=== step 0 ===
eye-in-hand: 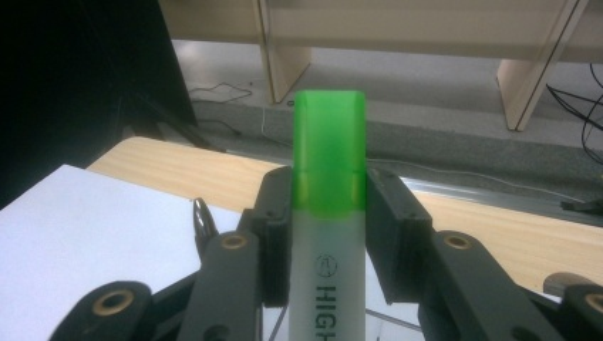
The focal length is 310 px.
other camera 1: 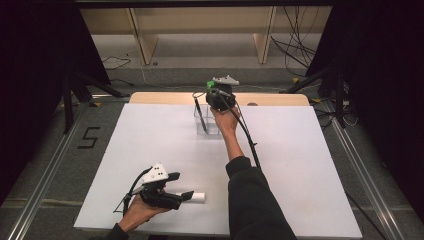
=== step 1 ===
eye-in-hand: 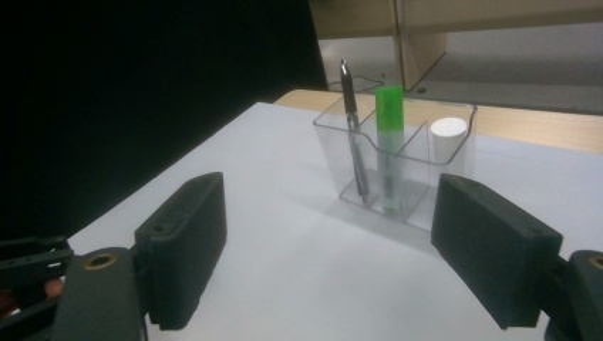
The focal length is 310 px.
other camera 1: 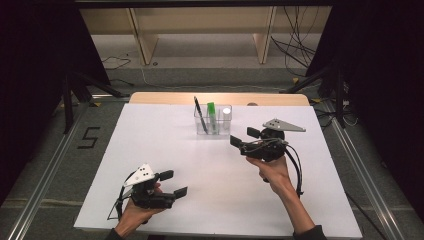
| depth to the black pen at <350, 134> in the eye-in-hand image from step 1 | 0.9ft. |
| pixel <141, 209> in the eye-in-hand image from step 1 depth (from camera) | 1.5ft. |
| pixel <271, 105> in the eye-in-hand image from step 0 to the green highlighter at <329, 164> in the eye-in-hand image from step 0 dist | 5.5ft. |
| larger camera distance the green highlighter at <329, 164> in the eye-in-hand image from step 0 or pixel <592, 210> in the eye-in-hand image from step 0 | Pixel <592, 210> in the eye-in-hand image from step 0. |
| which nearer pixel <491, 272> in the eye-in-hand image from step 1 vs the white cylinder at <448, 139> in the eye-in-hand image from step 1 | Pixel <491, 272> in the eye-in-hand image from step 1. |
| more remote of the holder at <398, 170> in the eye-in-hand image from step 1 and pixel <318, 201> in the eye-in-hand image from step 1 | Pixel <318, 201> in the eye-in-hand image from step 1. |
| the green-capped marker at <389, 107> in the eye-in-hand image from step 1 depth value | 0.9ft. |
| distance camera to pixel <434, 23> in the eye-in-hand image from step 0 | 4.2ft. |
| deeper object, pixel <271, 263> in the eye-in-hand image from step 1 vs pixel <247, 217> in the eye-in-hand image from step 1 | Pixel <247, 217> in the eye-in-hand image from step 1. |
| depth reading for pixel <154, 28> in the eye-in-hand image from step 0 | 3.6ft. |
